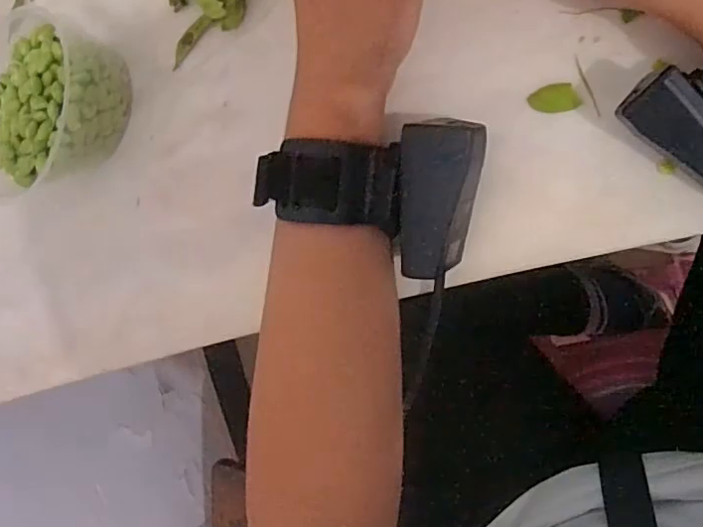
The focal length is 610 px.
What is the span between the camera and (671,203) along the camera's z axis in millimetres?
251

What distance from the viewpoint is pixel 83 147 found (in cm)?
33.7

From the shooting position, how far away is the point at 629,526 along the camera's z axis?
325 mm

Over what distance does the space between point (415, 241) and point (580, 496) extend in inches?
9.14

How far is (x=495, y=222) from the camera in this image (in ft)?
0.922

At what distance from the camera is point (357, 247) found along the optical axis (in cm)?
27.2

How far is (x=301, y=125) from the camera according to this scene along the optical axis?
0.263 m

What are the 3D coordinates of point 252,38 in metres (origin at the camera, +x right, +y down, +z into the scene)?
(-0.060, -0.127, 0.328)

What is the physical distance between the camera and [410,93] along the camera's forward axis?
0.958 feet

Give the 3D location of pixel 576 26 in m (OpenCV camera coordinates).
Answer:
(0.100, -0.116, 0.260)

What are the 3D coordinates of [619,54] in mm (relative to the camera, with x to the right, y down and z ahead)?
(119, -102, 254)

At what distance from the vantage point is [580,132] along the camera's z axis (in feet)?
0.866

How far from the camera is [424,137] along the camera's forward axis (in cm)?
25.9
